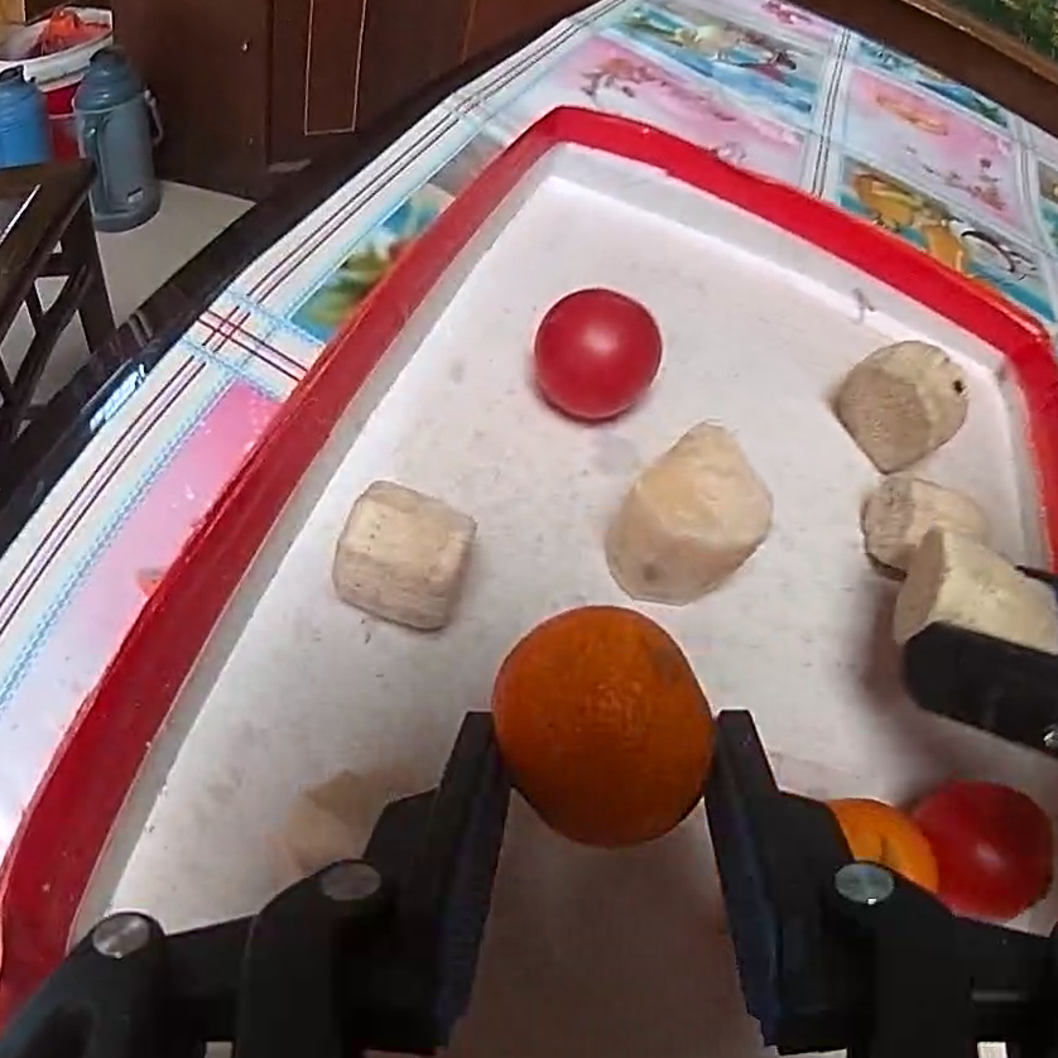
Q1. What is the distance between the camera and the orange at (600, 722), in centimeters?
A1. 10.1 cm

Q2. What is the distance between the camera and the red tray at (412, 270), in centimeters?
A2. 17.7 cm

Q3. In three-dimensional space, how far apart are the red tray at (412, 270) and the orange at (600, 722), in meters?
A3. 0.125 m

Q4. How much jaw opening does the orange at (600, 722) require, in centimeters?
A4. 3.0 cm

